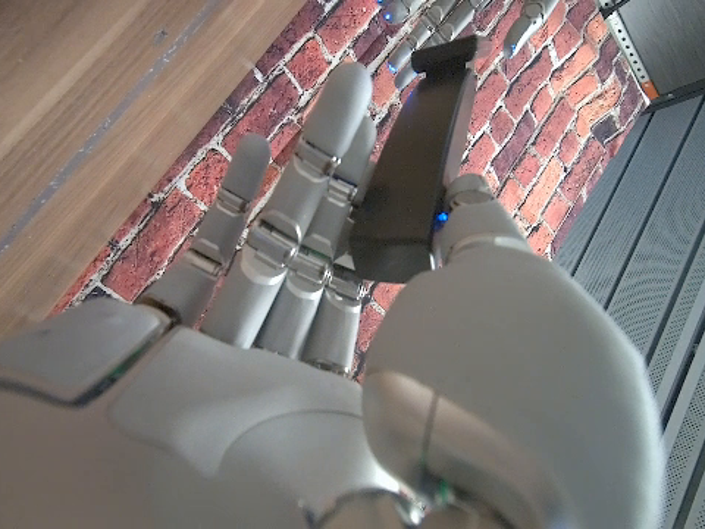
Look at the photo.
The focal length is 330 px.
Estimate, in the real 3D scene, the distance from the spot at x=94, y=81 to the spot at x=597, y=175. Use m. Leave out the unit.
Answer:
1.180
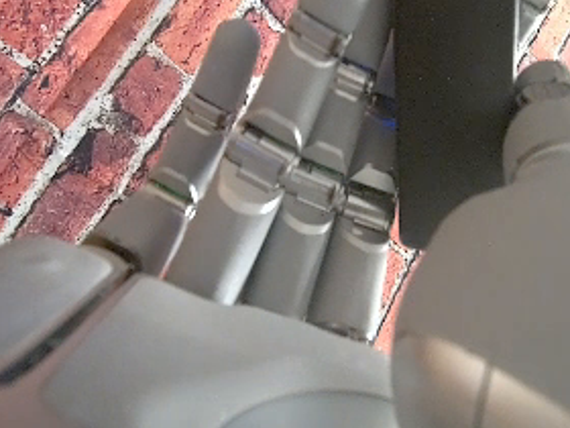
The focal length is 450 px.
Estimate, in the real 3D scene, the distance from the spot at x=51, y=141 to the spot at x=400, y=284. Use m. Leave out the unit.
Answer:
0.503
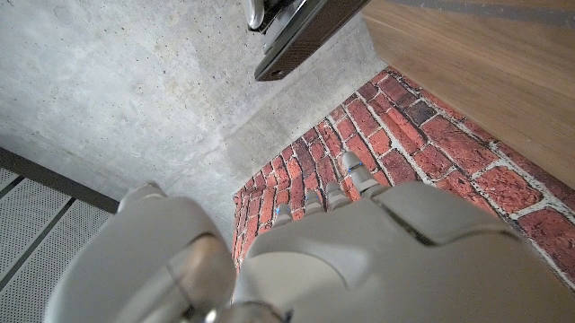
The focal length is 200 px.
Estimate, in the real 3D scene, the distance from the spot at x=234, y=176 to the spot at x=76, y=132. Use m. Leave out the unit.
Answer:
0.716
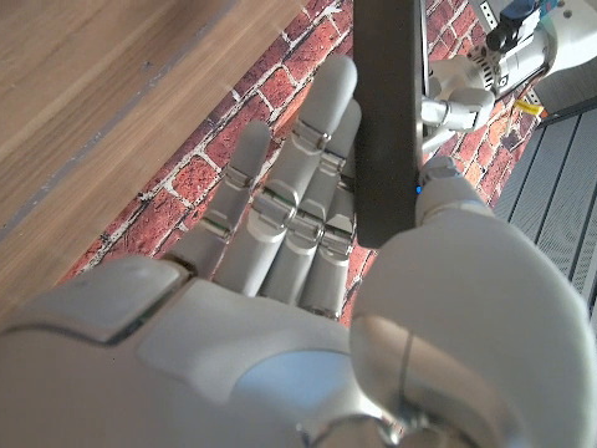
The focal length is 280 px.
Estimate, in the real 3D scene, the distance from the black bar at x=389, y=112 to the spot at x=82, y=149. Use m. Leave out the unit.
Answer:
0.307
